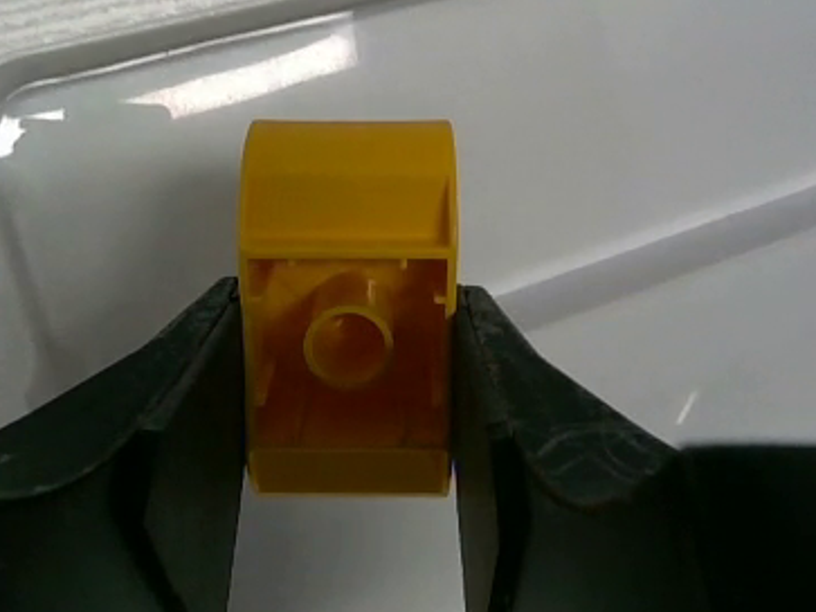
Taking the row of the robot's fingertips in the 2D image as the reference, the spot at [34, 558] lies below it.
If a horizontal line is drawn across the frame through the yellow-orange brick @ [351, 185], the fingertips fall below it.
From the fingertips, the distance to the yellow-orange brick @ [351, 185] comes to 2.5 cm.
